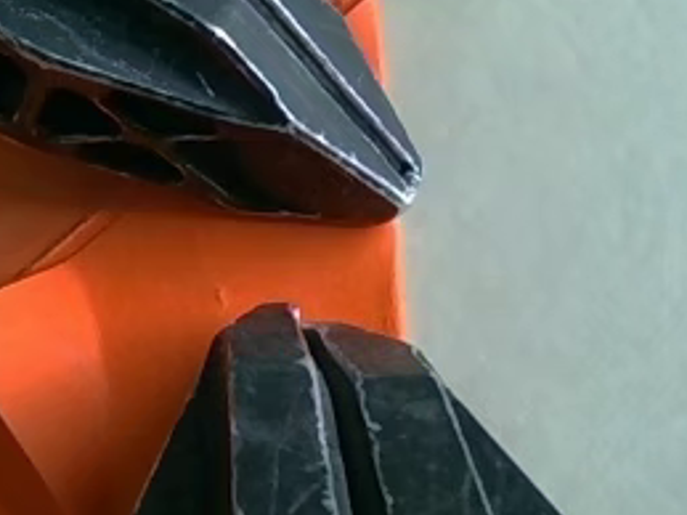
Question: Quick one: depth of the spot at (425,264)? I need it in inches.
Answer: roughly 4.5 inches

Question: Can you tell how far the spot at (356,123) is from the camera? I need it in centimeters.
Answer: roughly 10.6 centimeters

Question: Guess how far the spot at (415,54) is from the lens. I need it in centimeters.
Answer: roughly 12.6 centimeters

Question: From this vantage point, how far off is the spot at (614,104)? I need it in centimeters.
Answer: roughly 12.5 centimeters

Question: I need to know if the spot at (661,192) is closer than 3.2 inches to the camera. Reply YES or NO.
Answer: NO

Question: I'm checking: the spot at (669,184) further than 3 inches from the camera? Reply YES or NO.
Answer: YES

